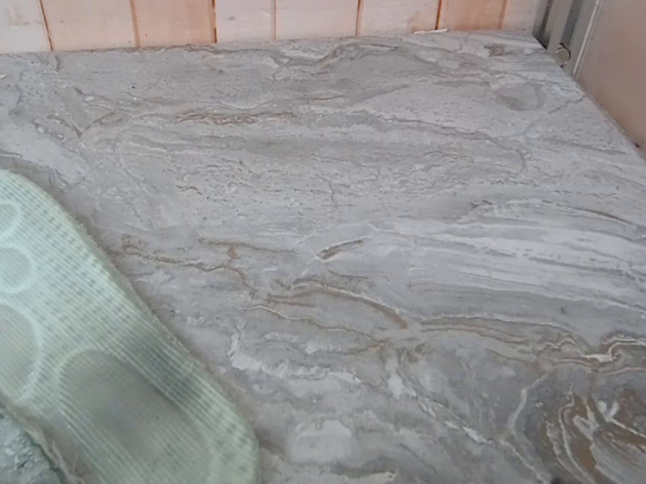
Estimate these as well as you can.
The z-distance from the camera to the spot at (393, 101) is 0.383 m.
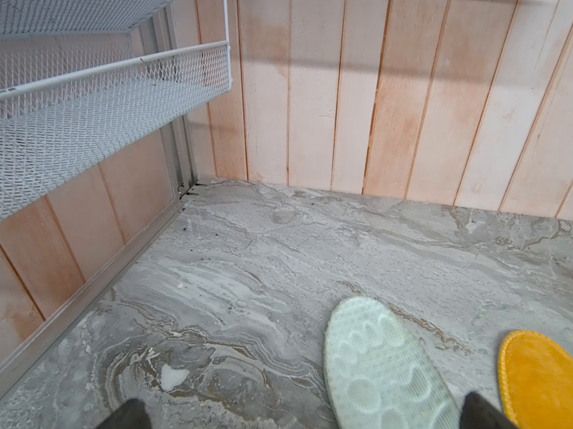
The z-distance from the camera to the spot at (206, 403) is 0.211 m.
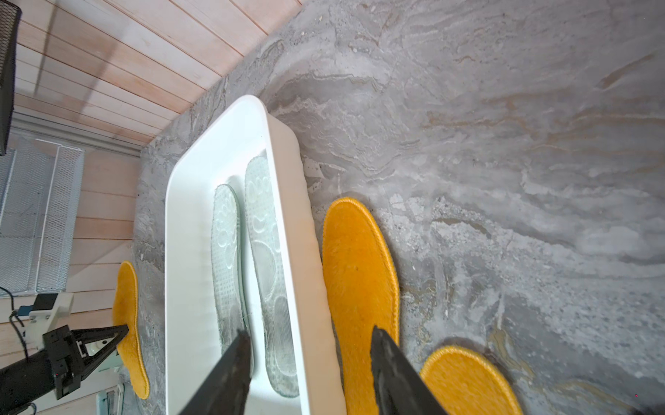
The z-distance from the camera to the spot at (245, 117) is 0.293 m.
